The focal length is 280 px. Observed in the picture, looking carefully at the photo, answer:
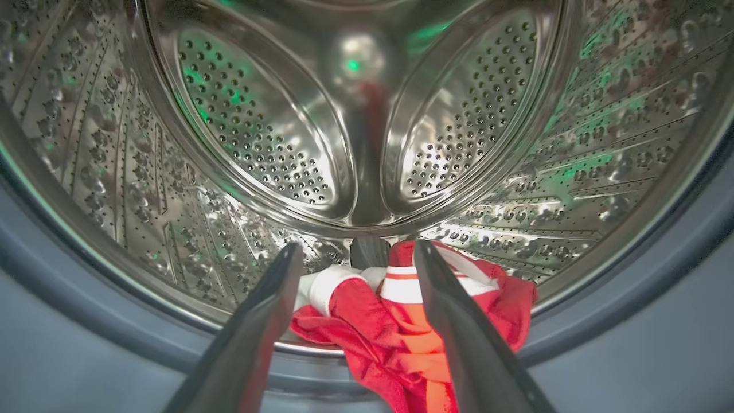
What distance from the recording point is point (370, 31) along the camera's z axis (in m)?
0.30

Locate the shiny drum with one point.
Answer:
(252,126)
